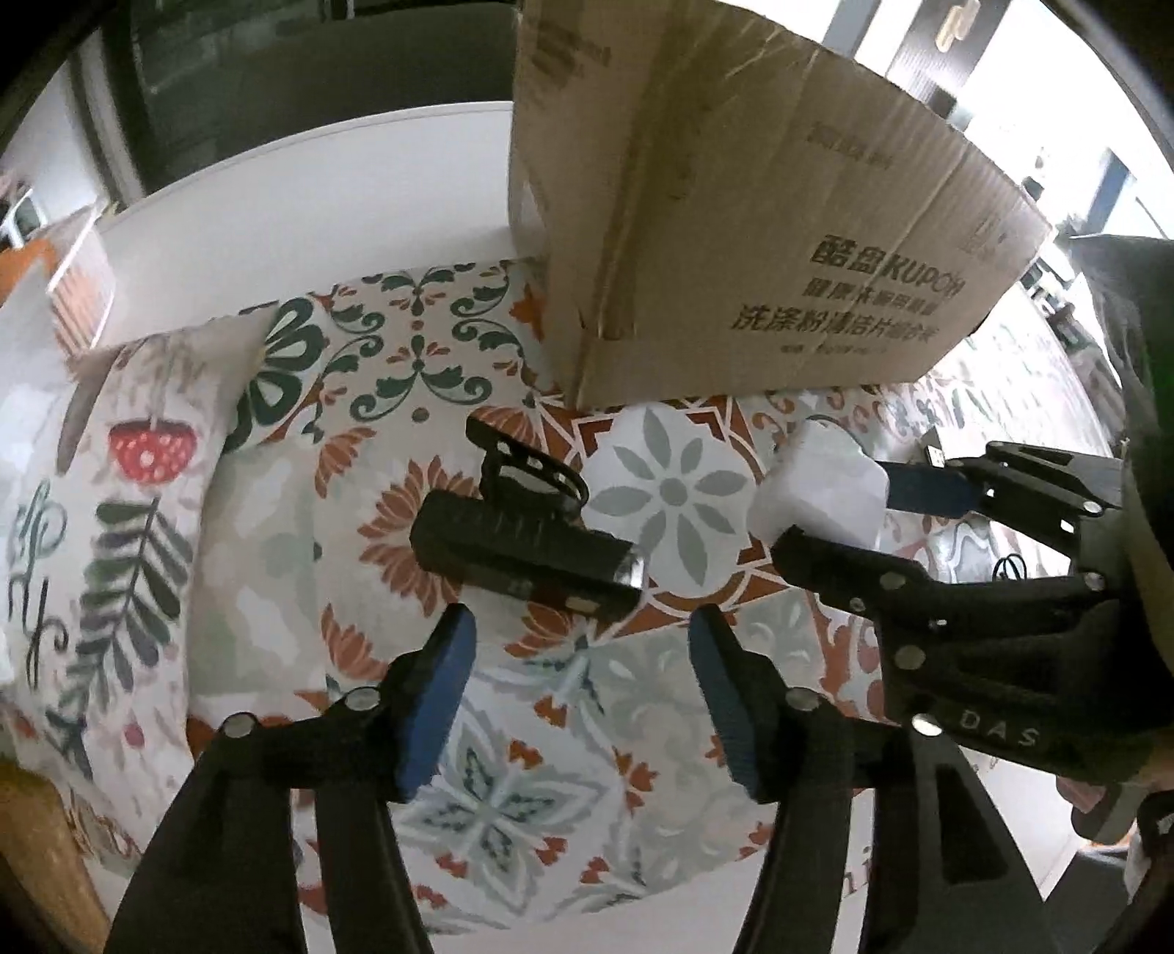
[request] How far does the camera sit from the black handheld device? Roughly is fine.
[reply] 0.13 m
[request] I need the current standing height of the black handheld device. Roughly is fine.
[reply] 0.03 m
